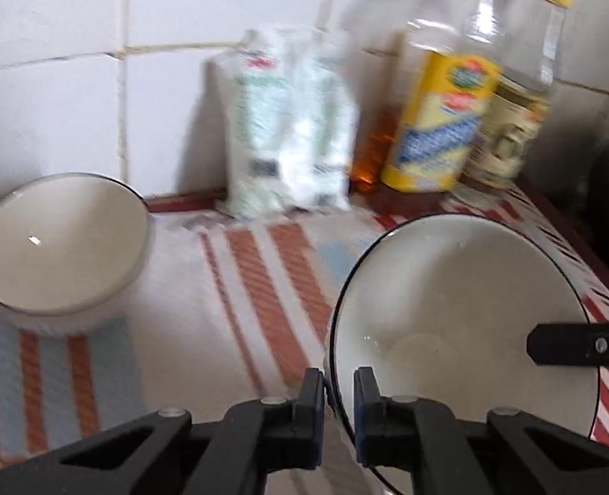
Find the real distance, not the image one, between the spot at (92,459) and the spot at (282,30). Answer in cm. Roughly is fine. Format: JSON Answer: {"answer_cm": 33}
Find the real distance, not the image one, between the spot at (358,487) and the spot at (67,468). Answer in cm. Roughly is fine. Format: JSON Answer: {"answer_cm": 21}
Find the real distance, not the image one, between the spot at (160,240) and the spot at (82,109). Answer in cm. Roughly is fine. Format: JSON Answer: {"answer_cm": 12}
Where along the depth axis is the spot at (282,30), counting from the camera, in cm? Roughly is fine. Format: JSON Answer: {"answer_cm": 33}
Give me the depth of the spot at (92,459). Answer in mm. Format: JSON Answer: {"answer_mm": 74}
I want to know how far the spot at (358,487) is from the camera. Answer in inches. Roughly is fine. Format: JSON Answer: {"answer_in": 9}
